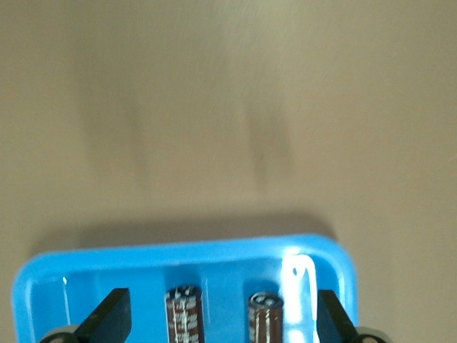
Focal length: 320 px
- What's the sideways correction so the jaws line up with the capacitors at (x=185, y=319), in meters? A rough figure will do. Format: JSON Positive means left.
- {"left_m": 0.03}
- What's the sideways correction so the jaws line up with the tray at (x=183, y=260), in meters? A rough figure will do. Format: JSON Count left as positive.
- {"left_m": 0.03}
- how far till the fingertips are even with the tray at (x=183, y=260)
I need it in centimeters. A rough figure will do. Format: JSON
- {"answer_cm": 7}
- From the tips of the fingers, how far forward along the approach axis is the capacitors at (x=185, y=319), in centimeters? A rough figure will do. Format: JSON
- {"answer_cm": 7}
